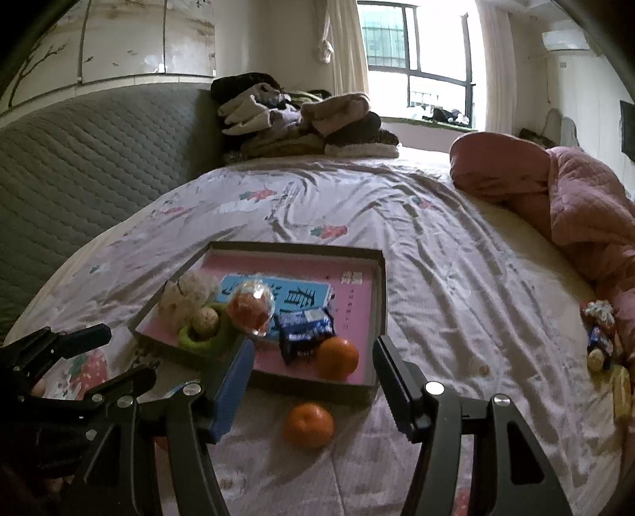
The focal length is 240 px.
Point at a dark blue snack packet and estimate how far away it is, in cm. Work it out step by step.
Position in the image: (303, 330)
Edges: (279, 339), (333, 328)
Span in pixels = √((333 − 279)² + (339 − 328)²) = 55 px
Real span ≈ 5.5 cm
Depth = focal length × real span ÷ span in pixels = 240 × 5.5 ÷ 55 = 24.0 cm
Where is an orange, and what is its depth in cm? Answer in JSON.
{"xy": [309, 427], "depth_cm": 15.9}
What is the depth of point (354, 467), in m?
0.148
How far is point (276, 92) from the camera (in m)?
1.145
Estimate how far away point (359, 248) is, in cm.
36.0
